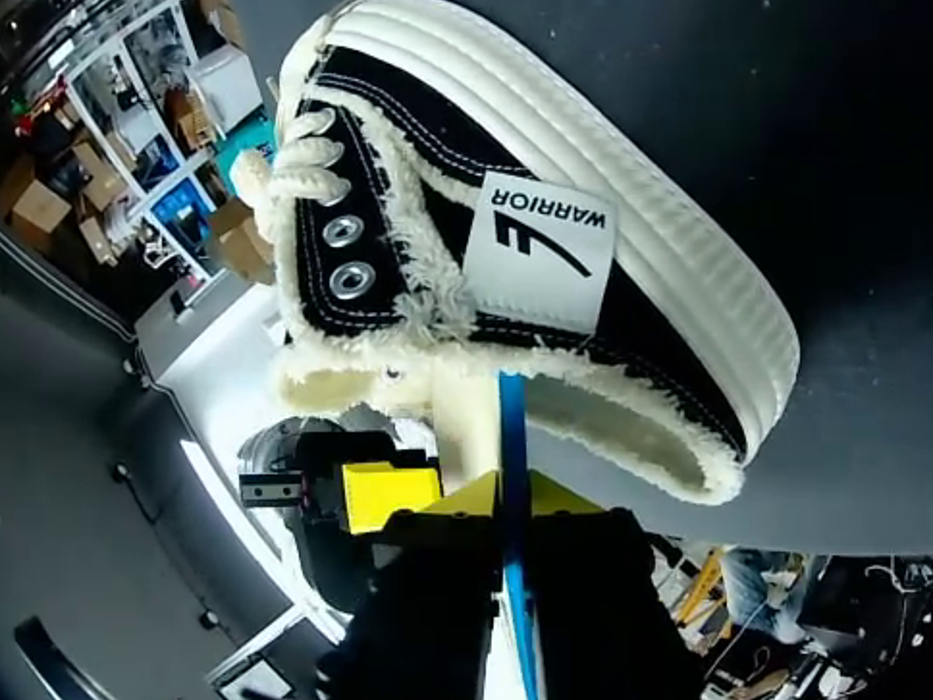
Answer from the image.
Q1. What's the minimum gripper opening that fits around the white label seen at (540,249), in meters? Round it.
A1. 0.03 m

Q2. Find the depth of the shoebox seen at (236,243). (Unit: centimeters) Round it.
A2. 161 cm

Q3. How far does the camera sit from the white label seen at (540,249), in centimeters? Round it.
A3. 9 cm

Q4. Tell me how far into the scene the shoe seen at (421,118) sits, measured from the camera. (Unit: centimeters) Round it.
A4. 11 cm

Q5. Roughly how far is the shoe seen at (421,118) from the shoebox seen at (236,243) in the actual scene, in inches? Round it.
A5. 78 in

